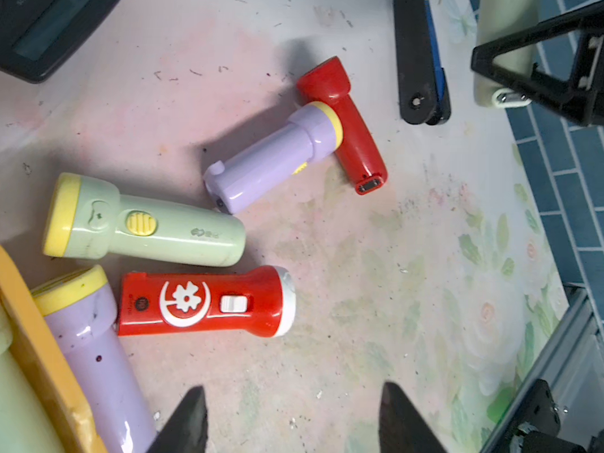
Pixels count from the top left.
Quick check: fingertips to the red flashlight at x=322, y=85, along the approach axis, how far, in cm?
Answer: Looks like 26.7cm.
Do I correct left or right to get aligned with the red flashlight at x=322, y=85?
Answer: Right.
